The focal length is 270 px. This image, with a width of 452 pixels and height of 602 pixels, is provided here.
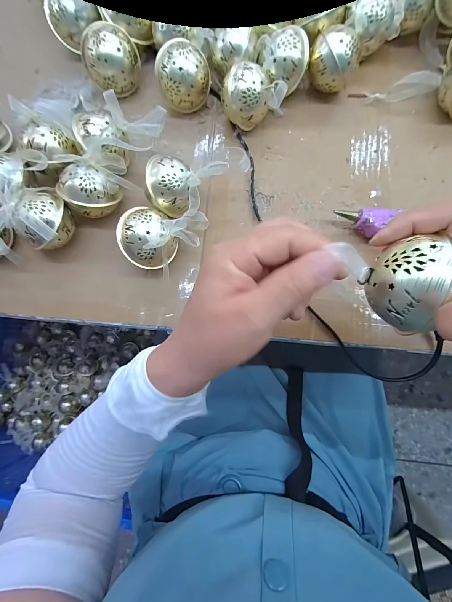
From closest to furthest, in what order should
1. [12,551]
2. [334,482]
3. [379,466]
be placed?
1. [12,551]
2. [334,482]
3. [379,466]

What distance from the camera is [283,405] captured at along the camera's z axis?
1.341 ft

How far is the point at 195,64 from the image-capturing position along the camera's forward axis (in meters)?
0.278

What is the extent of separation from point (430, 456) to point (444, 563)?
60.3 centimetres

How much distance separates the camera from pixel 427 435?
1026mm

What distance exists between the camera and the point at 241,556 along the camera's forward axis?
0.180m

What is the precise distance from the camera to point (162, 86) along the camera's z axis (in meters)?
0.291

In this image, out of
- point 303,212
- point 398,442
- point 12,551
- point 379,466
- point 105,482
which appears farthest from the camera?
point 398,442

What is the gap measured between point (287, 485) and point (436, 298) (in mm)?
271

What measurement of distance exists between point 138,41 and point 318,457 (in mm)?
558

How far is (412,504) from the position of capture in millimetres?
663

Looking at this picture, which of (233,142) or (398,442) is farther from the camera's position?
(398,442)

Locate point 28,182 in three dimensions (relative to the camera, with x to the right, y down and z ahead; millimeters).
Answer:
(-208, -125, 282)

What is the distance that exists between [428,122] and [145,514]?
0.585 metres

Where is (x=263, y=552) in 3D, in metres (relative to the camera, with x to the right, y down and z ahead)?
(0.026, 0.172, 0.183)

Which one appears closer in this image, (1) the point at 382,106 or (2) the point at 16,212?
(2) the point at 16,212

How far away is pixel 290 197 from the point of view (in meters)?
0.305

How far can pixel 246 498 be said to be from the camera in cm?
21.8

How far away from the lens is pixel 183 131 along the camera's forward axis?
322 mm

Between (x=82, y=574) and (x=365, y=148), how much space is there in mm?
459

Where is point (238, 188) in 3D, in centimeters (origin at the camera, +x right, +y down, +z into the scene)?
(1.4, -13.0, 30.9)

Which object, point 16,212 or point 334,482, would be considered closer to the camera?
point 16,212

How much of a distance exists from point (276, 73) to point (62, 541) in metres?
0.454
